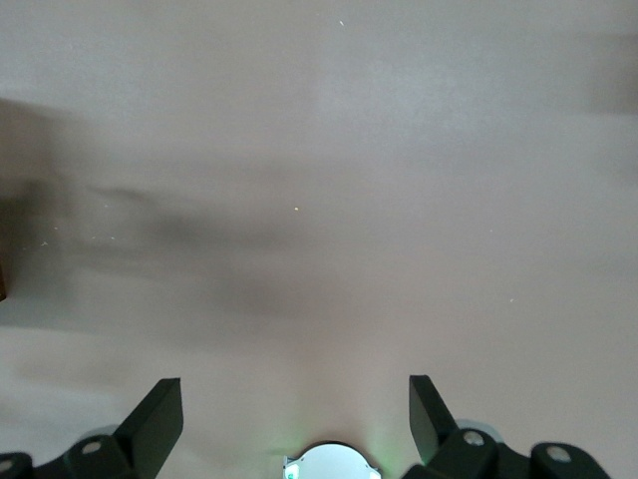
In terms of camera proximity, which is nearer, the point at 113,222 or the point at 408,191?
the point at 408,191

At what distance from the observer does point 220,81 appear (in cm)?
56.5

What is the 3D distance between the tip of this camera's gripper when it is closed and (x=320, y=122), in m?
0.475

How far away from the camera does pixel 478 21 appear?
525 millimetres

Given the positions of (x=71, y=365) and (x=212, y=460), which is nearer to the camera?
(x=71, y=365)

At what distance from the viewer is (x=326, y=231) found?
2.051ft

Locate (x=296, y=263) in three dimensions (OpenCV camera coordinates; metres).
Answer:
(-0.041, 0.038, 0.645)

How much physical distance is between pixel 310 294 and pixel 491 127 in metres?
0.386

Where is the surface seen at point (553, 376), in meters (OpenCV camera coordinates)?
(0.415, 0.242, 0.683)

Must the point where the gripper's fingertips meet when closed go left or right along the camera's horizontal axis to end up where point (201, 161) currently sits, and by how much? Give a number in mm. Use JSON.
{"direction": "left", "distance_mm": 176}

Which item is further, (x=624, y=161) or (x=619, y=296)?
(x=619, y=296)

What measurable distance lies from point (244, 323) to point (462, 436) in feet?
2.009

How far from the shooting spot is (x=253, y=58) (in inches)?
21.79

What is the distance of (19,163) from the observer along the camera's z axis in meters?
0.618

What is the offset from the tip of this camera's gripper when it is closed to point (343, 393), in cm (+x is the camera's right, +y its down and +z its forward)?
(5.2, 22.4, 55.3)

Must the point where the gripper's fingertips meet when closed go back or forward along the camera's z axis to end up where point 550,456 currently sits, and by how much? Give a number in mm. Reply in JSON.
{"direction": "back", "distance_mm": 70}

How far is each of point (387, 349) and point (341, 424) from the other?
18.6 cm

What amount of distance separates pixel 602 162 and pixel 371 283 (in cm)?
39.4

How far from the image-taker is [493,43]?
532mm

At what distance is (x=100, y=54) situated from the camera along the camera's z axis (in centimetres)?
56.2

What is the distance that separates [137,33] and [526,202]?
0.632 metres

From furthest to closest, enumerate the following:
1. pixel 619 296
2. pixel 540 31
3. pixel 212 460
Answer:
pixel 212 460 → pixel 619 296 → pixel 540 31

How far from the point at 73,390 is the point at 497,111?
2.975ft

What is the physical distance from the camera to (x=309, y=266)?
645 millimetres

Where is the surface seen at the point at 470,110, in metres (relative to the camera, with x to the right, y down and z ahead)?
(0.217, -0.191, 0.559)

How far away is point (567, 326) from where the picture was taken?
2.141ft

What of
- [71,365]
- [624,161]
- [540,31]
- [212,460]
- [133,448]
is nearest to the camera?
[133,448]
